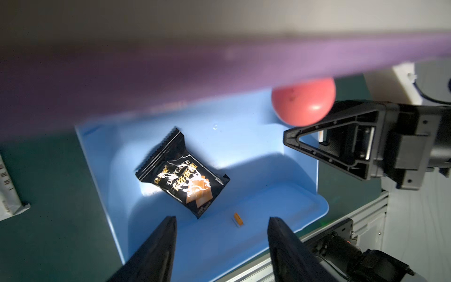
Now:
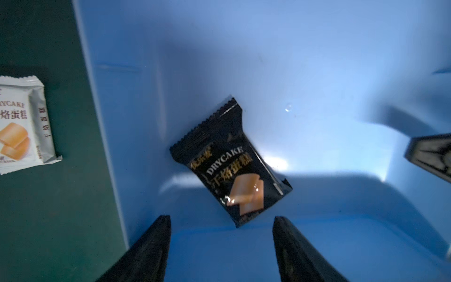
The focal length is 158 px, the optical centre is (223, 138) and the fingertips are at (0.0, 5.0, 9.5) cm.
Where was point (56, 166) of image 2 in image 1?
[25, 214]
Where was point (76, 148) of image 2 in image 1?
[42, 193]
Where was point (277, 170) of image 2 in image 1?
[217, 169]
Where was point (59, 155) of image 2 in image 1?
[25, 203]
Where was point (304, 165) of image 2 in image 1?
[233, 159]
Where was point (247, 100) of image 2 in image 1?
[186, 127]
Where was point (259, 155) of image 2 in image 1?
[201, 162]
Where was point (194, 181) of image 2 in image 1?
[157, 192]
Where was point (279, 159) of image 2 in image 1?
[217, 161]
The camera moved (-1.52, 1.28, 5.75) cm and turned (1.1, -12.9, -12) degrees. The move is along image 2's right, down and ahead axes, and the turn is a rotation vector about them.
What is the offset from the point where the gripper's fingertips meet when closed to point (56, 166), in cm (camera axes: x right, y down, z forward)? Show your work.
Match in image 1: (25, 214)
Lens distortion: small
Without the rotation = (25, 214) rotated by (-1.1, 12.9, 12) degrees = (88, 170)
Parallax in x = 88 - 56 = 32 px
Pixels from centre = 88 - 223 = -135 px
Depth = (focal length * move right - pixels from centre * move ahead) / parallax = (158 * (-1.52) - (-135) * 5.75) / 32 = (-240.16 - (-776.25)) / 32 = 536.09 / 32 = 16.8 cm
Right of the camera ≈ -17.8 cm
Down from the camera ≈ 2.8 cm
From the fingertips = (right, down, depth) - fingertips = (-17.8, 2.8, 16.8) - (0.0, 5.0, 9.5) = (-17.8, -2.2, 7.3) cm
If I closed now, would that point be between the fingertips? no
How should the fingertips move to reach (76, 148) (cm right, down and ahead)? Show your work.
Match in image 1: (42, 193)
Lens distortion: small
Without the rotation = (42, 193) rotated by (-1.1, 12.9, 12) degrees = (102, 157)
Parallax in x = 102 - 76 = 26 px
Pixels from centre = 102 - 223 = -121 px
Depth = (focal length * move right - pixels from centre * move ahead) / parallax = (158 * (-1.52) - (-121) * 5.75) / 26 = (-240.16 - (-695.75)) / 26 = 455.59 / 26 = 17.5 cm
Right of the camera = (x - centre x) * depth / focal length = (76 - 223) * 17.5 / 158 = -16.3 cm
Down from the camera = (y - centre y) * depth / focal length = (148 - 138) * 17.5 / 158 = 1.1 cm
From the fingertips = (right, down, depth) - fingertips = (-16.3, 1.1, 17.5) - (0.0, 5.0, 9.5) = (-16.3, -3.9, 8.0) cm
If I closed now, would that point be between the fingertips? no
